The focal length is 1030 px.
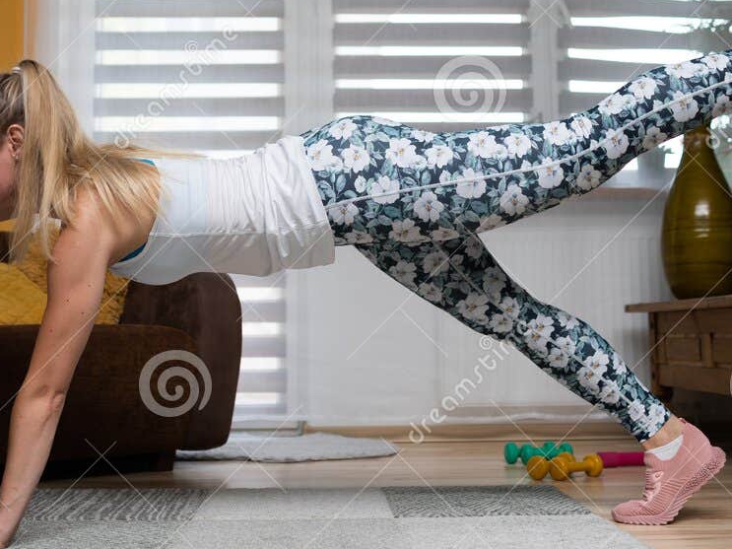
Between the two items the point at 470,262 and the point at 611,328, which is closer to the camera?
the point at 470,262

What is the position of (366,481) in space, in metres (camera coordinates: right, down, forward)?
(0.00, 0.51, 2.56)

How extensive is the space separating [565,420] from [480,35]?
1.48 meters

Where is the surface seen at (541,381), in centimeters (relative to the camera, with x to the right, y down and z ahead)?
(65, 40, 385)

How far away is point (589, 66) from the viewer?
3929 mm

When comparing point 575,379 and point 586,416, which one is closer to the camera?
point 575,379

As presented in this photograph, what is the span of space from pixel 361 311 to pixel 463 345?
1.31 ft

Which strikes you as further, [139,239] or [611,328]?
[611,328]

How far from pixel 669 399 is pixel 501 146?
2.21m

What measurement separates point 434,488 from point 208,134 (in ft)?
6.27

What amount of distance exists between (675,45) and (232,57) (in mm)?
1679

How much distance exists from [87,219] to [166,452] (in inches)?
46.4

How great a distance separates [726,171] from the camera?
12.8ft

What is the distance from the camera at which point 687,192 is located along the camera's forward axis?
3.56 m

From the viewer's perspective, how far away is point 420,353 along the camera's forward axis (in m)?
3.81

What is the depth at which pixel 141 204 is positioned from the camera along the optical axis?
67.0 inches

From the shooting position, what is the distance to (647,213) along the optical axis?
3.91m

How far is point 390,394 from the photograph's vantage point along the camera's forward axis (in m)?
3.79

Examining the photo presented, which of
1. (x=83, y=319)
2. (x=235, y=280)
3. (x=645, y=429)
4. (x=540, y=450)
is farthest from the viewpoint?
(x=235, y=280)

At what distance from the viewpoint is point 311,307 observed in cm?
380

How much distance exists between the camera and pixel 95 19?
3.81 metres

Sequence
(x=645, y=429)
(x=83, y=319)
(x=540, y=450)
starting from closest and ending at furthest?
1. (x=83, y=319)
2. (x=645, y=429)
3. (x=540, y=450)

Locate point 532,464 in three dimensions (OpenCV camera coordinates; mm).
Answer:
(409, 469, 2558)
